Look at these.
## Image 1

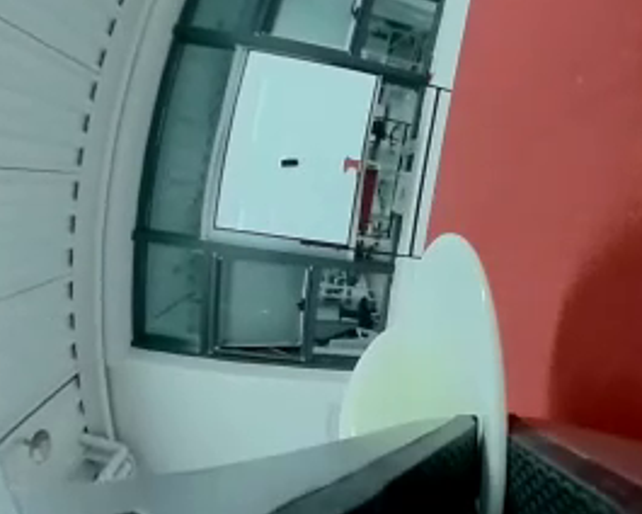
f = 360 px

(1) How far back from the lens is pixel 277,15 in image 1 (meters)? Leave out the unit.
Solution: 2.69
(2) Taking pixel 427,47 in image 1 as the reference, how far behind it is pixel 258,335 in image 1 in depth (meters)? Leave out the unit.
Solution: 0.51
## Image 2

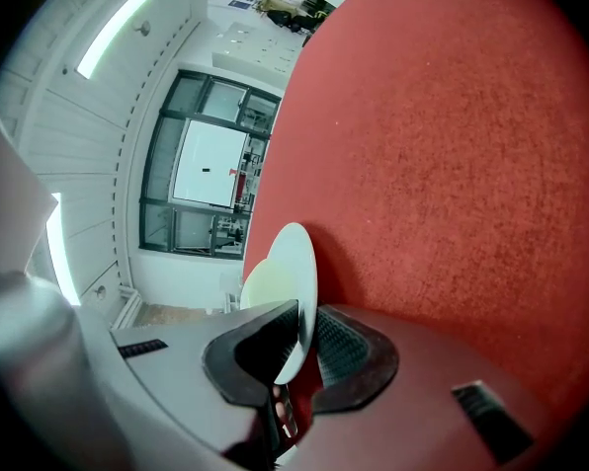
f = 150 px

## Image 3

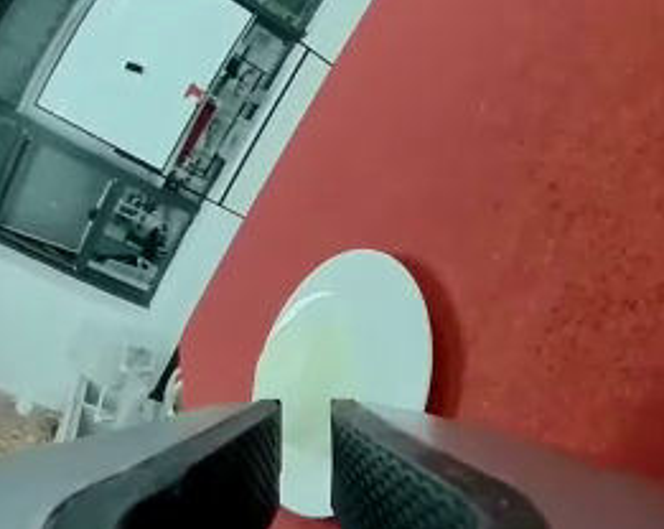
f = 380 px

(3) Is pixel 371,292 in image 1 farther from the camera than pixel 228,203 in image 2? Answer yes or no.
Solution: Yes.
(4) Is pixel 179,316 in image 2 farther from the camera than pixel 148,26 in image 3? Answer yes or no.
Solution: Yes.
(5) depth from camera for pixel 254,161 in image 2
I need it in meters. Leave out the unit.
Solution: 2.36
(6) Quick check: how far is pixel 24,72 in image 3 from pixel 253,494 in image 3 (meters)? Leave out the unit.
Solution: 3.09
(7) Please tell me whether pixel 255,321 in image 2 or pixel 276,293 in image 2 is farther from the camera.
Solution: pixel 276,293 in image 2
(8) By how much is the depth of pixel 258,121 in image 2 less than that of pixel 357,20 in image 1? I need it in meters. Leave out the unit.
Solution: 0.36
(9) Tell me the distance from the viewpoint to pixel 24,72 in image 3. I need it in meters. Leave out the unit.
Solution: 1.96
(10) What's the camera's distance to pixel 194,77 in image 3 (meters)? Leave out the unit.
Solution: 2.05
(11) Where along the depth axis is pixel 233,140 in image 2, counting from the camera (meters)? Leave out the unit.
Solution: 1.89
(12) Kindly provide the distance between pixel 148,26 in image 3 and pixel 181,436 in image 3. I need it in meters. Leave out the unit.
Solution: 2.49
